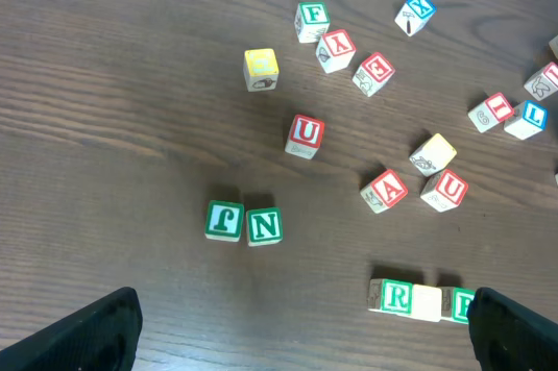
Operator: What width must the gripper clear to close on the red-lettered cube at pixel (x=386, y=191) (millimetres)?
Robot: 40 mm.
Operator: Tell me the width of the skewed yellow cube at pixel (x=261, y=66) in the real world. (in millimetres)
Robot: 34 mm.
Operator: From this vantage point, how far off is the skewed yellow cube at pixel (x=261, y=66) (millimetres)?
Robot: 341 mm.
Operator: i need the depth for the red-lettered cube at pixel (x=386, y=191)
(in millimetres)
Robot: 332 mm.
